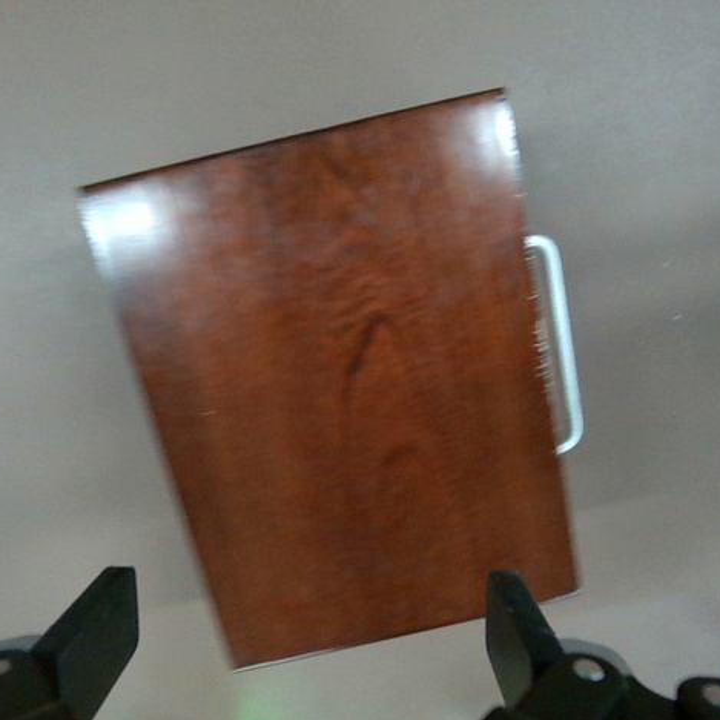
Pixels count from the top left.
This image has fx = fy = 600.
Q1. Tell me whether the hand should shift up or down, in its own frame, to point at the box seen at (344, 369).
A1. up

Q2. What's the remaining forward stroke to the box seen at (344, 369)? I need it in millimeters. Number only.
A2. 219

